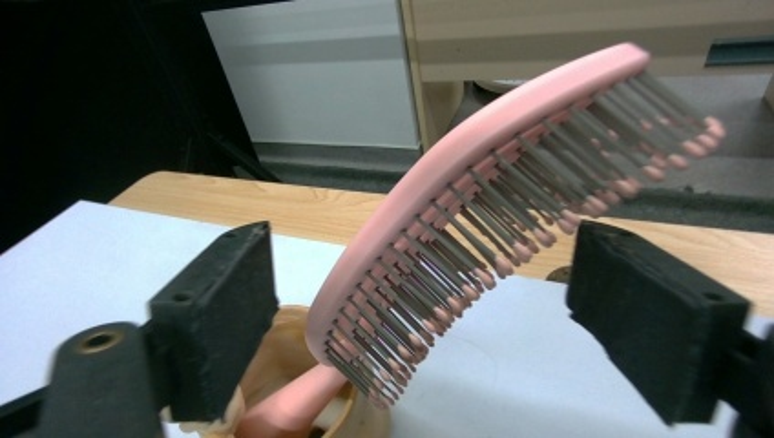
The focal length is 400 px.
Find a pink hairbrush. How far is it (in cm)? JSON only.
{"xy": [380, 303], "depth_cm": 8.1}
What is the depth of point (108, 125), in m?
1.26
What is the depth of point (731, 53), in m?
1.00
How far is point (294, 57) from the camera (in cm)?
140.5
